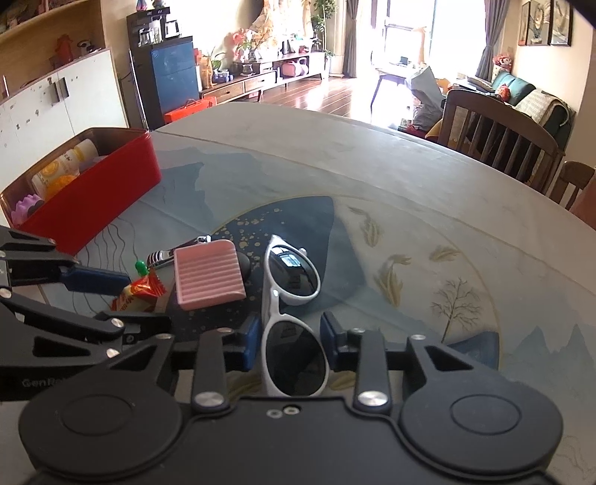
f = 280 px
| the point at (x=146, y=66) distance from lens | 151.7cm |
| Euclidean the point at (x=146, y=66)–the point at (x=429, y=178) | 219.6cm |
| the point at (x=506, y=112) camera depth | 64.8cm |
